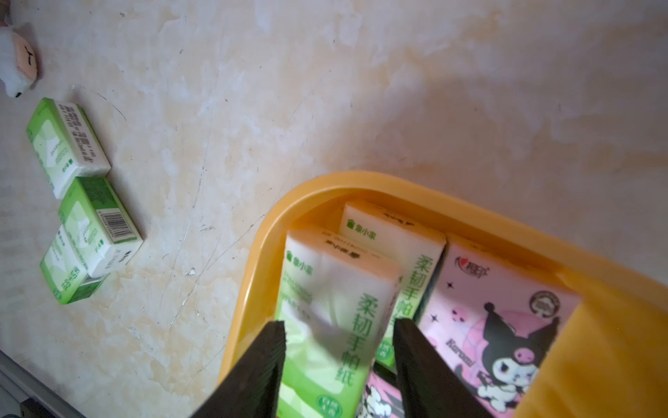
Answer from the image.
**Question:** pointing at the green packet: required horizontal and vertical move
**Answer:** 0.2 in to the left; 0.4 in up

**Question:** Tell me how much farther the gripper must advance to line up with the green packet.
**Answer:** 0.3 in

